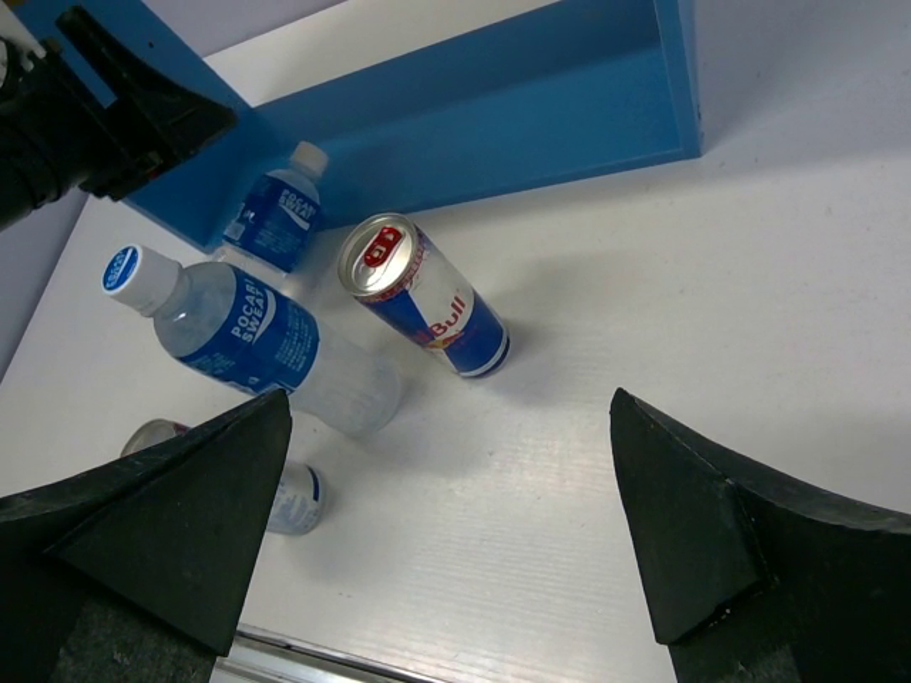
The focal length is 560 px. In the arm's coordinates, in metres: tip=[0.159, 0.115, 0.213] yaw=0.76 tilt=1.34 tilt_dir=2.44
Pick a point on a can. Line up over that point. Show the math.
Can: at (393, 269)
Going straight down, the gripper lands at: (623, 511)
Error right in the picture ≈ -0.078 m
Error up in the picture ≈ 0.111 m
Picture right, in the arm's axes = (cos(yaw), sin(yaw)) = (cos(0.76), sin(0.76)) = (0.725, 0.689)
Picture up, in the arm's axes = (-sin(yaw), cos(yaw)) = (-0.689, 0.725)
Move = error right × picture right + error up × picture up = -0.078 × (0.725, 0.689) + 0.111 × (-0.689, 0.725) = (-0.133, 0.027) m
New position = tip + move = (0.159, 0.115) + (-0.133, 0.027) = (0.026, 0.142) m
Length of the move = √((-0.133)² + 0.027²) = 0.136 m
Lined up before the move (within 0.02 m)? 0.136 ≥ 0.02, so no
